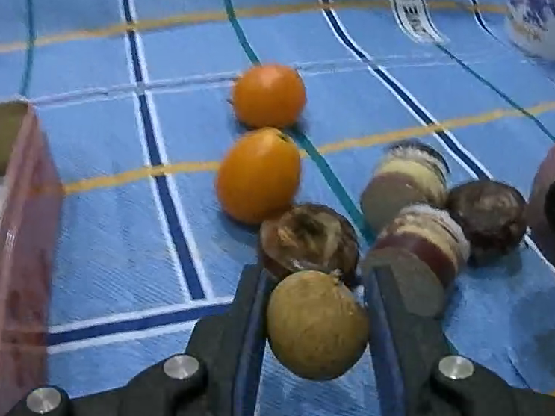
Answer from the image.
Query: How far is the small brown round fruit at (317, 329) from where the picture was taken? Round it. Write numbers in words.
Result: ten centimetres
